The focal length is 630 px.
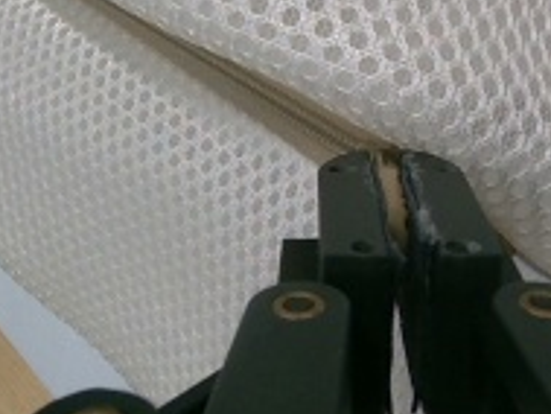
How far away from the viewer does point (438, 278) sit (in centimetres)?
7.7

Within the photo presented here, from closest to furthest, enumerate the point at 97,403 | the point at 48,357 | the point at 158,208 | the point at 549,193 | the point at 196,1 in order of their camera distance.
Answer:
the point at 97,403, the point at 549,193, the point at 196,1, the point at 158,208, the point at 48,357

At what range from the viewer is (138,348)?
0.583 ft

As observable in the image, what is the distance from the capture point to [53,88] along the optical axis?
0.180m

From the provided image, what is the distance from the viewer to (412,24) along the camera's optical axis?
106 mm

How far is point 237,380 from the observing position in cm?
6.2

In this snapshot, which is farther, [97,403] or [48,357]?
[48,357]

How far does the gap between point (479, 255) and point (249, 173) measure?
0.071 metres

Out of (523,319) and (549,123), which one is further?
(549,123)

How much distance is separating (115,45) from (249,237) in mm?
67

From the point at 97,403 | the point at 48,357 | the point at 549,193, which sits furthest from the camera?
the point at 48,357

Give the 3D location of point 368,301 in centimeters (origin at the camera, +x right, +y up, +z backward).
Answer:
(1.2, -1.2, -7.8)

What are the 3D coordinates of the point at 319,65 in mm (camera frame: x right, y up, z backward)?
(8, 25, -112)

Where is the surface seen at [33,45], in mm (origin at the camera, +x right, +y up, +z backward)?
(-67, 45, -184)

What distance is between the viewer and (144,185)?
0.165 meters

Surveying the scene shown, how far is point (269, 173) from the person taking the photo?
134 mm

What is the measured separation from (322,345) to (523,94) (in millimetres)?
65

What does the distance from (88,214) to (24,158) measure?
30 millimetres

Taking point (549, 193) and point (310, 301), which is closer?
point (310, 301)

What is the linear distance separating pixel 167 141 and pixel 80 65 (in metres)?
0.039

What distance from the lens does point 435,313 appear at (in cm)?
7.8

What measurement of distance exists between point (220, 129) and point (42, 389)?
157mm

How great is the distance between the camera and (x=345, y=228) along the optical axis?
84 millimetres
